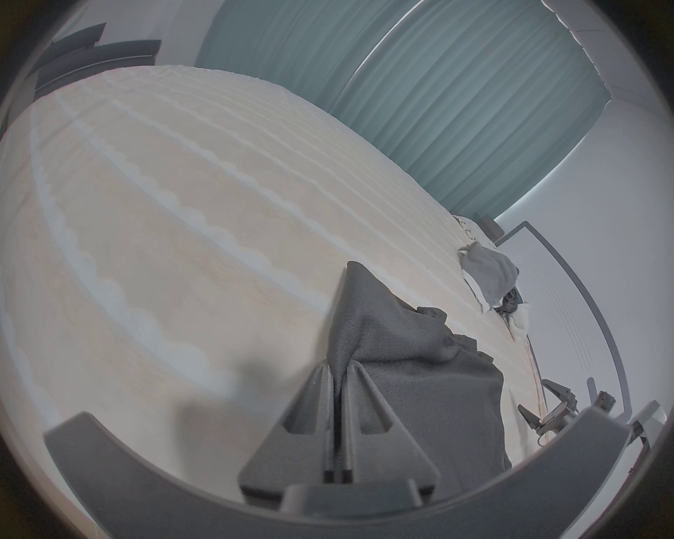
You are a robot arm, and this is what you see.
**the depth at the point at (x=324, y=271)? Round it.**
15 cm

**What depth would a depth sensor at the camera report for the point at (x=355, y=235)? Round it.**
21 cm

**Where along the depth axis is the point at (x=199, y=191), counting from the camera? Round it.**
12 cm

